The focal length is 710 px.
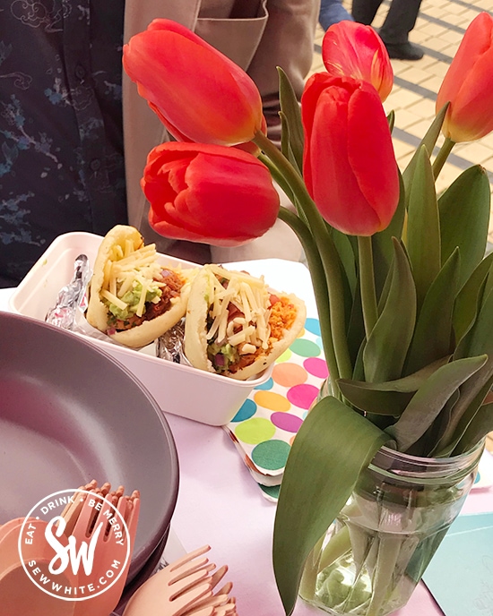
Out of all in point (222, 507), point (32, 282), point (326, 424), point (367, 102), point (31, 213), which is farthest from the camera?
point (31, 213)

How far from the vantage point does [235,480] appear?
601mm

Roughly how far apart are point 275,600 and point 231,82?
1.21ft

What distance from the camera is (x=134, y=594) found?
36cm

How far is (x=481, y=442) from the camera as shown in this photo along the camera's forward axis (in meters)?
0.43

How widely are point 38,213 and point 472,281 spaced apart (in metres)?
0.81

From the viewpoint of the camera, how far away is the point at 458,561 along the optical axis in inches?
22.1

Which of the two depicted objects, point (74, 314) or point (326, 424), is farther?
point (74, 314)

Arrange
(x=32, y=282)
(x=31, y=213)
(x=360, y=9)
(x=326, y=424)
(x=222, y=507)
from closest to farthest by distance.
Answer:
(x=326, y=424), (x=222, y=507), (x=32, y=282), (x=31, y=213), (x=360, y=9)

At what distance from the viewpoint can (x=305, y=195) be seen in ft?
1.15

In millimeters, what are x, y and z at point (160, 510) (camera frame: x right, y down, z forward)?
(-51, 120, 420)

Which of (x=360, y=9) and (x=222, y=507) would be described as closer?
(x=222, y=507)

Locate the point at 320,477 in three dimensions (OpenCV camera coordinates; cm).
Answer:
(4, 9, 37)

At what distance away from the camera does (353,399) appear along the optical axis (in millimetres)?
391

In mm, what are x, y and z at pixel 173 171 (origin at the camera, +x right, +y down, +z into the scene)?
(-31, -58, 300)

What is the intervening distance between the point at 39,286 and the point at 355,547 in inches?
15.8

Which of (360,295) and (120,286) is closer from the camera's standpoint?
(360,295)

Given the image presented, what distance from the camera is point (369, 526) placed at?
0.44 m

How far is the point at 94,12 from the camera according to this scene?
0.94m

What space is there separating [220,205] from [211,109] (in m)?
0.05

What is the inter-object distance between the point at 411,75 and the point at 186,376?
2.79m

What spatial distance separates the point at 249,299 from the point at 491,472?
275mm

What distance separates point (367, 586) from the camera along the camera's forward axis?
1.58 ft
